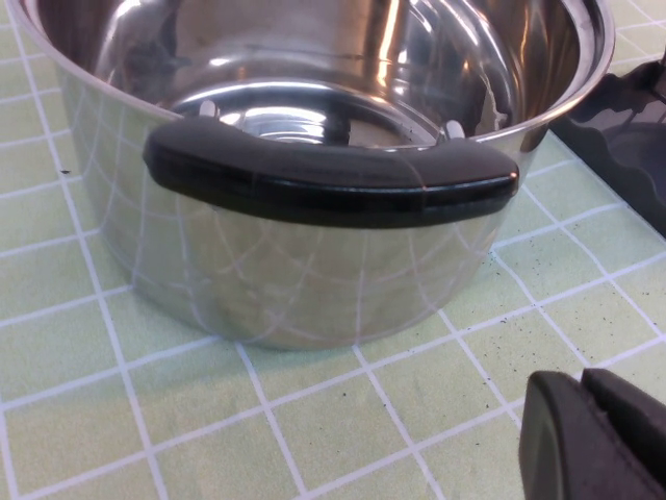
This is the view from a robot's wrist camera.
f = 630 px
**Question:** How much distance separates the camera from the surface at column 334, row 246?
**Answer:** approx. 21.8 centimetres

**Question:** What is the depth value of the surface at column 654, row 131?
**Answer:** approx. 42.1 centimetres

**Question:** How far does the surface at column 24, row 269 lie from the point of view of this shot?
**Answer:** approx. 29.9 centimetres

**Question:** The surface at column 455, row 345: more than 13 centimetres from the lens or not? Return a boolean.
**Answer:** true

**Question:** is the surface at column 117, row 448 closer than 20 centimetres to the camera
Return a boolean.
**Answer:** false

